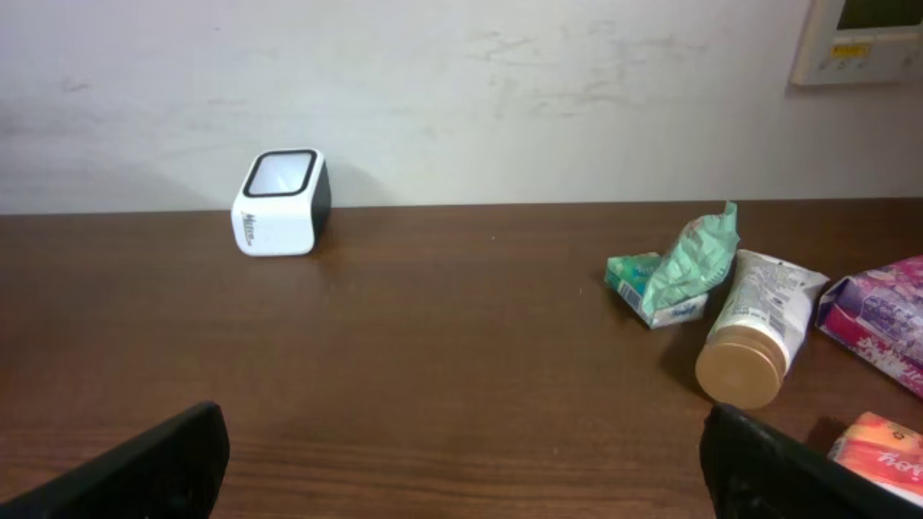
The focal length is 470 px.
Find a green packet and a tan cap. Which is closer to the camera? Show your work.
Green packet: at (668, 280), depth ≈ 35.8 cm
Tan cap: at (742, 361), depth ≈ 29.4 cm
Comparison: 29.4 < 35.8
Closer: tan cap
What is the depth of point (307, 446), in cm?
30.2
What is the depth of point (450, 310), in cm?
42.6
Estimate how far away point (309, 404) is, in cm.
33.5
